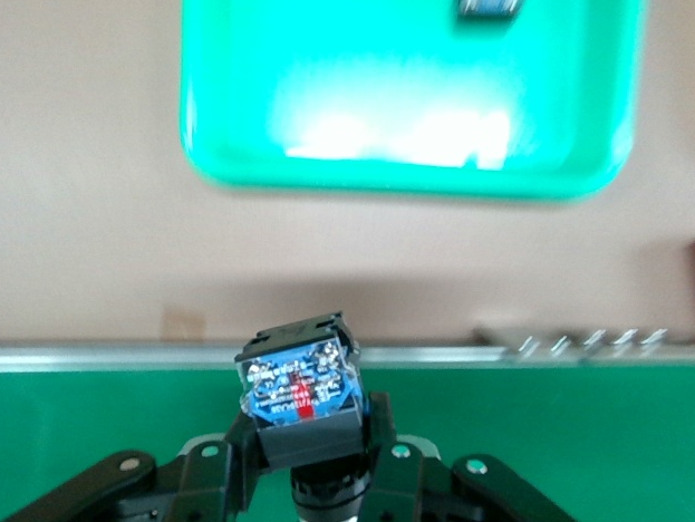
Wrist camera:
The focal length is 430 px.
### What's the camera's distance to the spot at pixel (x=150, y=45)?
26.7 cm

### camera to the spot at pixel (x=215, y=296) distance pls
27.8 cm

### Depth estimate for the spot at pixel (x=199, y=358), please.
21.4 cm

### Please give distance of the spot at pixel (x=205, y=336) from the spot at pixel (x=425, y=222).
15.9 cm

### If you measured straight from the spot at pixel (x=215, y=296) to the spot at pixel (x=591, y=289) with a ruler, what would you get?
23.7 cm

